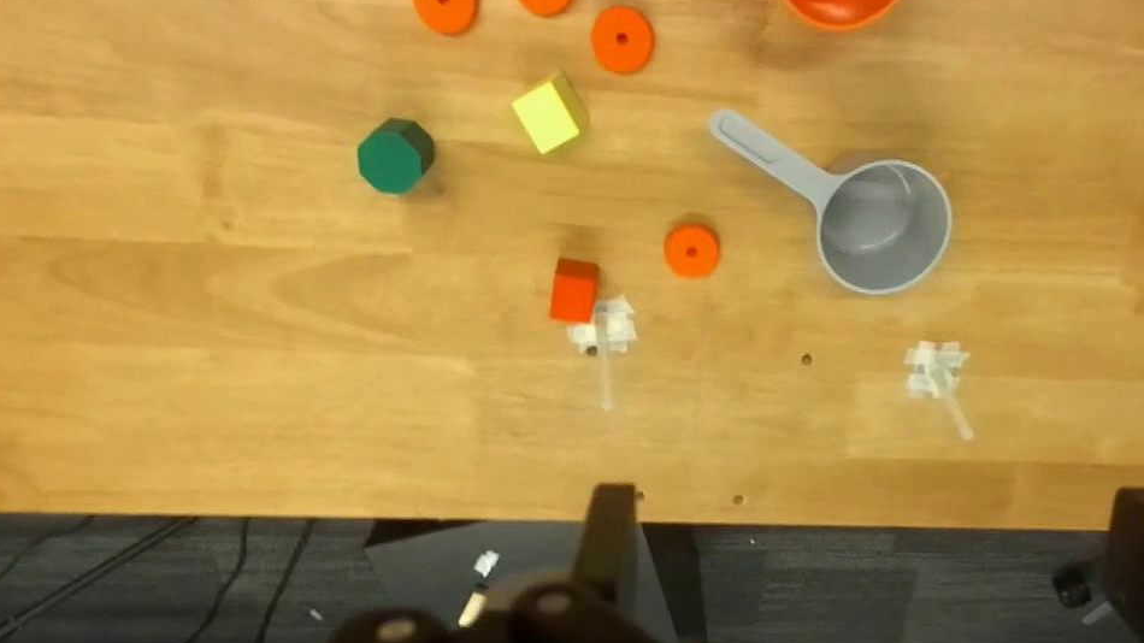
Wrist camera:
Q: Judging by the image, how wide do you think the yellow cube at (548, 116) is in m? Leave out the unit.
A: 0.038
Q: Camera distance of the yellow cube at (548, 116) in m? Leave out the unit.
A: 0.535
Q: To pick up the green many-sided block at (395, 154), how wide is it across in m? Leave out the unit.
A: 0.048
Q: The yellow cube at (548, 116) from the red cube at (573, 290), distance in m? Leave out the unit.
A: 0.110
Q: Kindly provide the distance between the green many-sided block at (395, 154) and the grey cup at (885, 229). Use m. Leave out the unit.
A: 0.321
